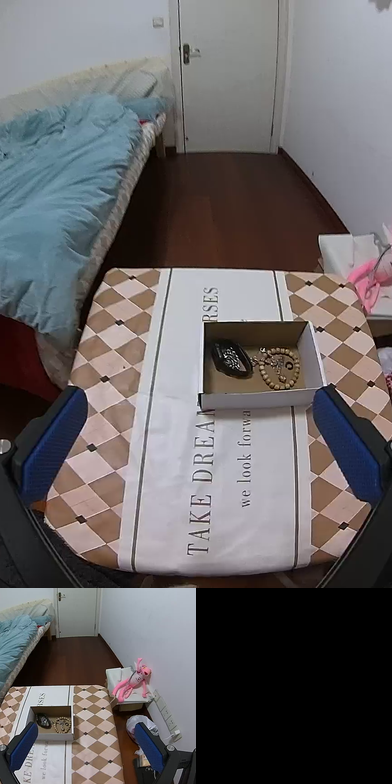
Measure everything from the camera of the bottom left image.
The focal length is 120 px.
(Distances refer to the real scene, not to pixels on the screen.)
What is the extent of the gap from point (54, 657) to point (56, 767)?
1657mm

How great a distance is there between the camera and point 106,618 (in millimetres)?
1845

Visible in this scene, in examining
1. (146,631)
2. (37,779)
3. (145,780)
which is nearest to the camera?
(37,779)

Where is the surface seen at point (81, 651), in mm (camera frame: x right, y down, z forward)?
(-270, -572, 1876)

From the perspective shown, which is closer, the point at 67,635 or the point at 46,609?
the point at 46,609

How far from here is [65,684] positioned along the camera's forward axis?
4.160 ft

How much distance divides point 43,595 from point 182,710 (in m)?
2.65

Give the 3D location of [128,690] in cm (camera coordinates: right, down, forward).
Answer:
(27.5, 3.5, 100.7)

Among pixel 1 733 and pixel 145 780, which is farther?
pixel 145 780

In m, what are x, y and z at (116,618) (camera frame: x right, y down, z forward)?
(0.286, -0.975, 1.450)

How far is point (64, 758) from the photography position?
342 millimetres

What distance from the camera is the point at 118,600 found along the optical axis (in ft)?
4.13

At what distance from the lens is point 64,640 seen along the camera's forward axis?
222.6cm

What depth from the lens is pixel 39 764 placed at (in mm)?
302

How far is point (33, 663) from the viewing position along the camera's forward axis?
153.0 cm

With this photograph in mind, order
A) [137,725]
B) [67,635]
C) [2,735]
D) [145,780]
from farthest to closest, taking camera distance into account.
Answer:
[67,635] → [145,780] → [2,735] → [137,725]

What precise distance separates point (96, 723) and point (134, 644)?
0.98m

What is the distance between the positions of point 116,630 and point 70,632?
125.2 cm

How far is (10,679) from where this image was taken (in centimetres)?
62.9

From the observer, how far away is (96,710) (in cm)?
51.6

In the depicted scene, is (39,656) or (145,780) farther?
(39,656)

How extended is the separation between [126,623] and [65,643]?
1.33m

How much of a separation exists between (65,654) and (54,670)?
0.46 meters
